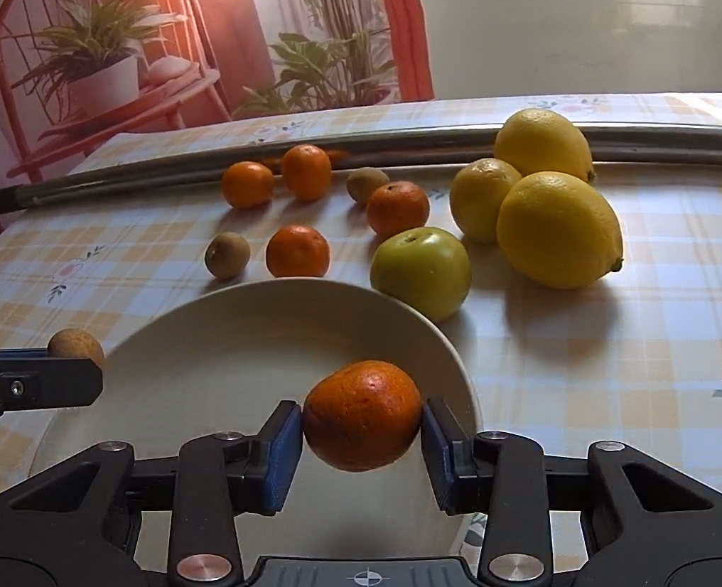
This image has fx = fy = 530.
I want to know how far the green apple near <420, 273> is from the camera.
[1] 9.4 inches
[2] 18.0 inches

1

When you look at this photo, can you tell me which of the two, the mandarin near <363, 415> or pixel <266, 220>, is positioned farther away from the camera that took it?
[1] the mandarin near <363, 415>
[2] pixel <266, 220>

2

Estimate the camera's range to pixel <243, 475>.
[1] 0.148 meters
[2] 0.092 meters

2

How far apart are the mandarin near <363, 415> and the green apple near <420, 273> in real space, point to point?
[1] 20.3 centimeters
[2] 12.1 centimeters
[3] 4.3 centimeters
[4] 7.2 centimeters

2

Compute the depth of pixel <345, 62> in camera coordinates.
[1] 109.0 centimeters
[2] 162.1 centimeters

1

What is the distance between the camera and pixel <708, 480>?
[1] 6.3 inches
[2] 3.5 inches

1

